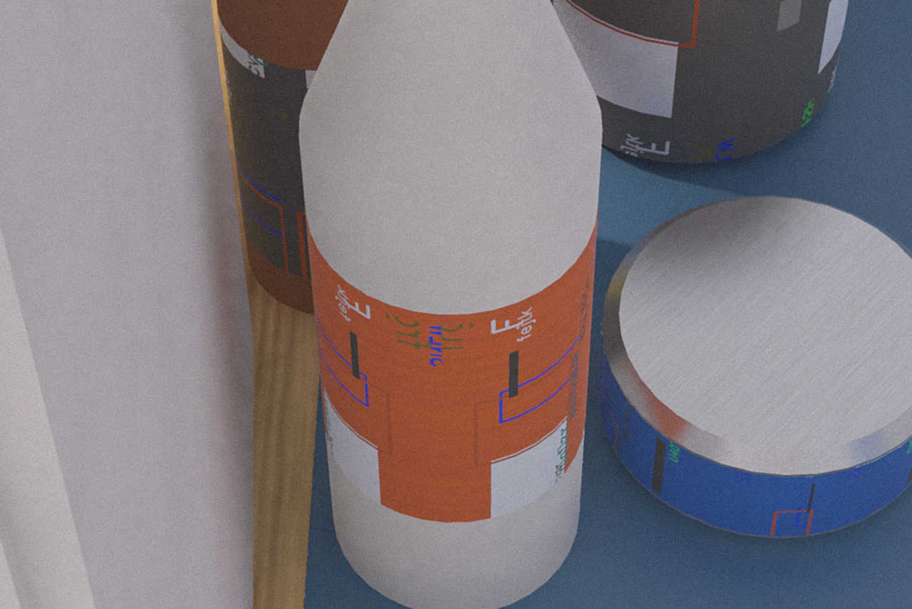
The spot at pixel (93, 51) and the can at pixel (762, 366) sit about 28.6 centimetres from each other.
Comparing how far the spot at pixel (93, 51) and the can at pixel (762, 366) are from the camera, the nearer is the spot at pixel (93, 51).
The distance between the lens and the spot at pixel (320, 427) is 58.8 centimetres.
